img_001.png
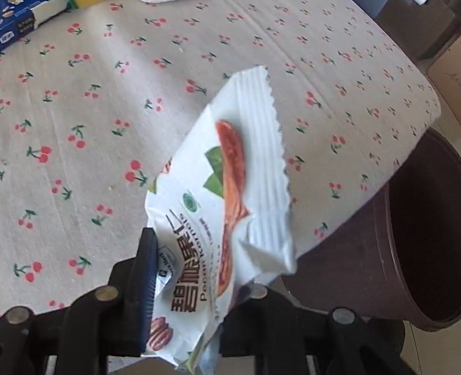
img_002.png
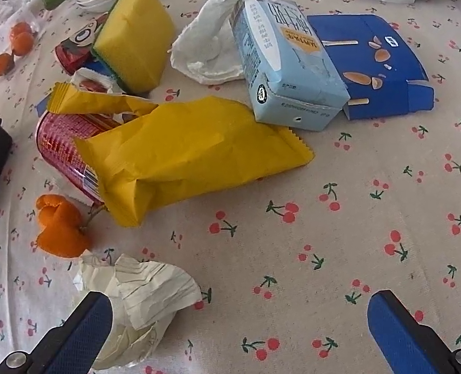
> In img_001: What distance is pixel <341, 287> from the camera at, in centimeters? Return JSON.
{"result_cm": 34.6}
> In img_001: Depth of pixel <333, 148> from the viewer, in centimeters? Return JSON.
{"result_cm": 21.0}
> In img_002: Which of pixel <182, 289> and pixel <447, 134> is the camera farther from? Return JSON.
{"result": "pixel <447, 134>"}
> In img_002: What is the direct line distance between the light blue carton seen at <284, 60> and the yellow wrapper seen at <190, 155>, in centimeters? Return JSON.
{"result_cm": 7.3}
